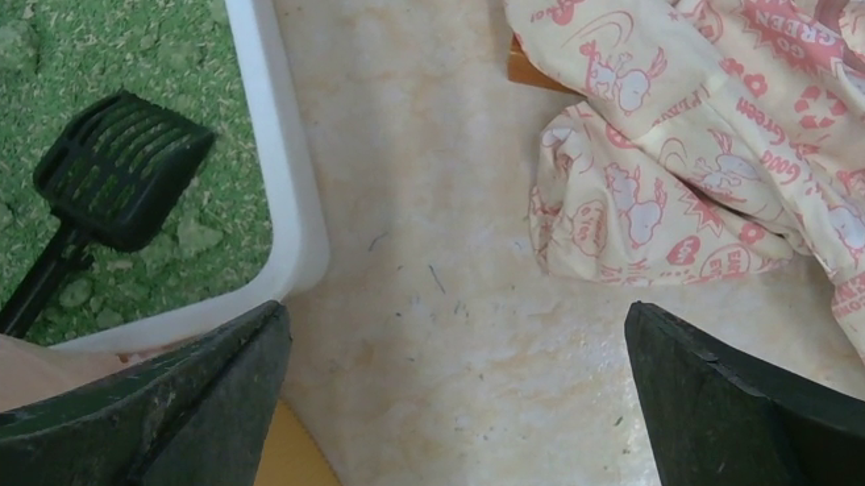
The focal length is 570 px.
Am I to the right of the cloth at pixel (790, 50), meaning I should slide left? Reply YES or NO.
NO

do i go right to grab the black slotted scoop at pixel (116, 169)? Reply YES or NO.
NO

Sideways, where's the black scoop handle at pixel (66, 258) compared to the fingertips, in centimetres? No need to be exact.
That's 30 centimetres to the left.

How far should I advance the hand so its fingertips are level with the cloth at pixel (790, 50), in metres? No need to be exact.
Roughly 0.22 metres.

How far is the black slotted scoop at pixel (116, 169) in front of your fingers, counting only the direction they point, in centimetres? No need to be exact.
22 centimetres.

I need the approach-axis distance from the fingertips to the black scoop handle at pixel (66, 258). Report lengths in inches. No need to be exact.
The black scoop handle at pixel (66, 258) is 7 inches ahead.

